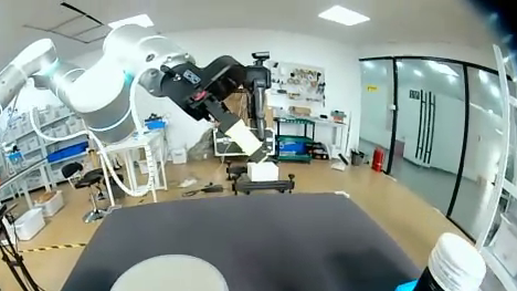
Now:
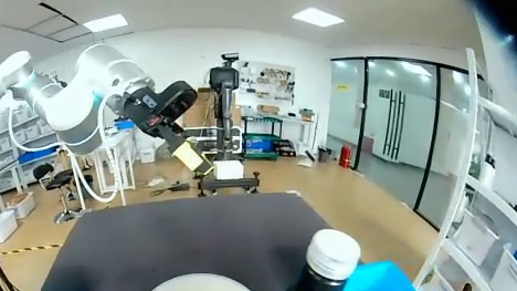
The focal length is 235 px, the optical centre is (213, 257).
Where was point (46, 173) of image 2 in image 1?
[76, 171]
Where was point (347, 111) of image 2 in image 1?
[378, 112]
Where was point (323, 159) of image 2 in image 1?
[356, 163]
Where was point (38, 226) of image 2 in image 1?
[66, 224]
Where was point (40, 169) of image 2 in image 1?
[69, 168]
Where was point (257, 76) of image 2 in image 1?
[288, 77]
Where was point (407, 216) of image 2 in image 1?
[440, 222]
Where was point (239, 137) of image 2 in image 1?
[272, 139]
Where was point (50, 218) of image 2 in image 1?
[79, 217]
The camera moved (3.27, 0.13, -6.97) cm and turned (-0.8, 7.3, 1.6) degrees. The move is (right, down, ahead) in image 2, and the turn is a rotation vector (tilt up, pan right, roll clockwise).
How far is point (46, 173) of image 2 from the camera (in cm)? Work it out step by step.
In image 1: (76, 171)
Lens distortion: too large to triangulate
Depth by eye ~ 208.0 cm
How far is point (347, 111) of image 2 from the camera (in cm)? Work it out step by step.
In image 1: (378, 112)
Lens distortion: too large to triangulate
Depth by eye ~ 359.9 cm
